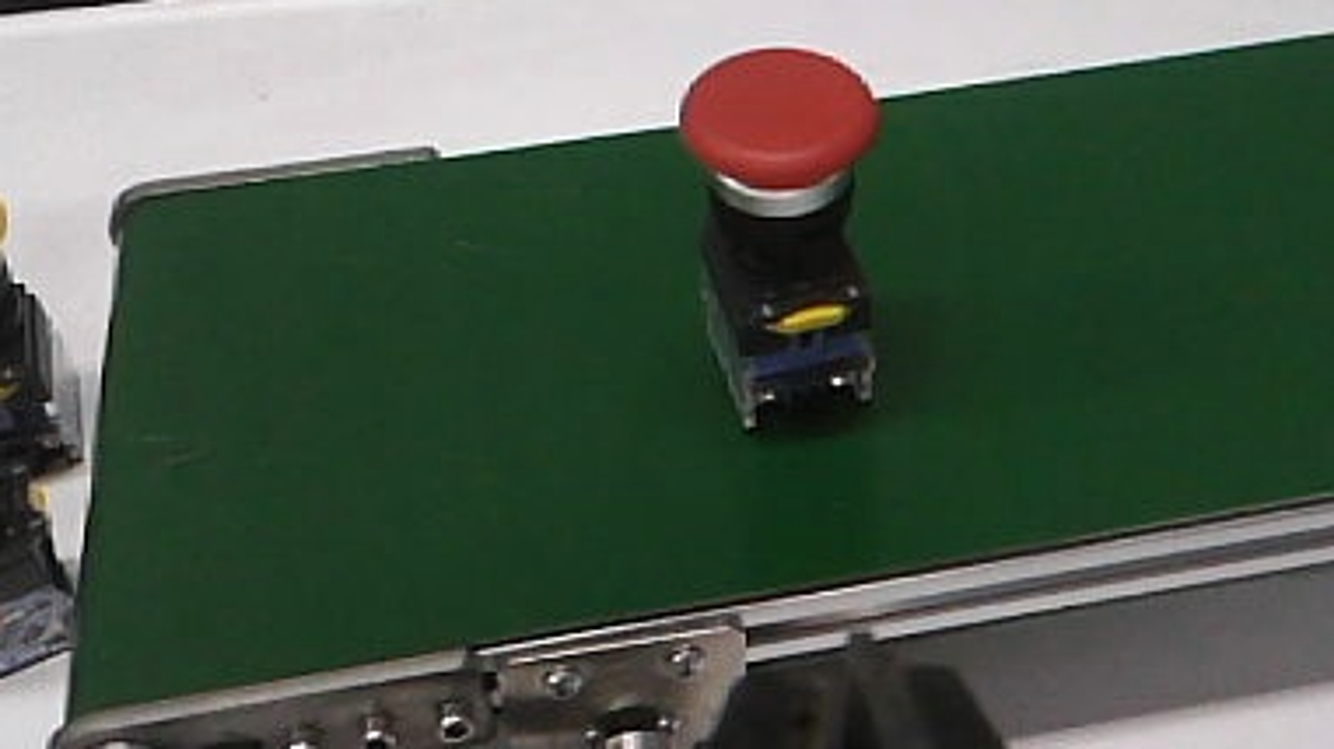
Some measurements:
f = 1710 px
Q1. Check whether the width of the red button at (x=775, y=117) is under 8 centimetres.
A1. yes

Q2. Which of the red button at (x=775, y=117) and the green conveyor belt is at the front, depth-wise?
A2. the red button

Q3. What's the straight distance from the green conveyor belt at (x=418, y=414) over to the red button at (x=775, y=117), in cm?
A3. roughly 11.1 centimetres

